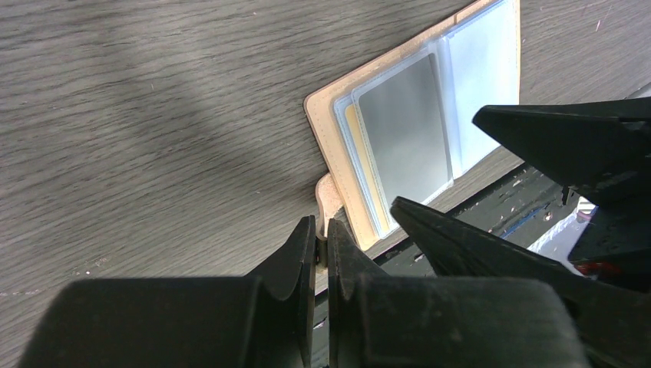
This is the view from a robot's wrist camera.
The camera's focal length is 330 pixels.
point [527, 23] further than 39 centimeters from cam
Answer:
No
Need depth of point [464, 287] from the camera. (Unit: cm) Tell me briefly.
Answer:
Somewhere near 3.3 centimeters.
Which is nearer to us in this shot, point [516, 215] or point [127, 47]? Tell me briefly.
Answer:
I'd say point [127, 47].
Please tell me the depth of point [309, 270] as seen from the camera. (Unit: cm) Tell me briefly.
Answer:
Somewhere near 10.1 centimeters.
Would you say point [100, 248] is behind point [494, 87], depth-wise, from the camera's view?
Answer:
No
Point [309, 270] is how far from point [516, 215]? (Unit: cm) Tell me briefly.
Answer:
Roughly 28.8 centimeters.
